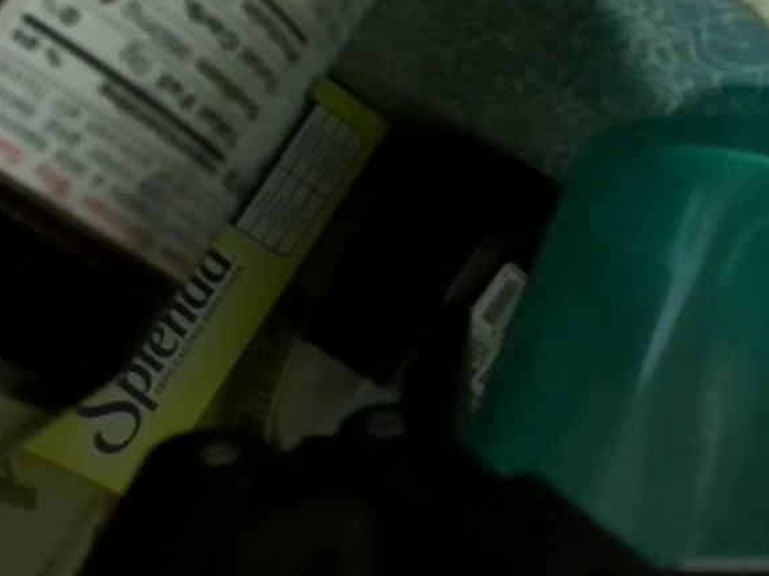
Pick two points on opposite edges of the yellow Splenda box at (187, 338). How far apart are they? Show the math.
Real size ≈ 15.5 cm
Edges: (74, 472), (378, 114)
Apparent size = √((378 − 74)² + (472 − 114)²) = 470 px
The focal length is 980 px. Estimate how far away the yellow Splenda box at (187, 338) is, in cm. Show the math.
Depth = focal length × real size / apparent size = 980 × 15.5 / 470 = 32.3 cm
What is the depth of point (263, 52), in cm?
11.3
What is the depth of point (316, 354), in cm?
30.3
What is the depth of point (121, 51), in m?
0.103
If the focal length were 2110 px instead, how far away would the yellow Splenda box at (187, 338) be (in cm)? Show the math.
Depth = focal length × real size / apparent size = 2110 × 15.5 / 470 = 69.6 cm
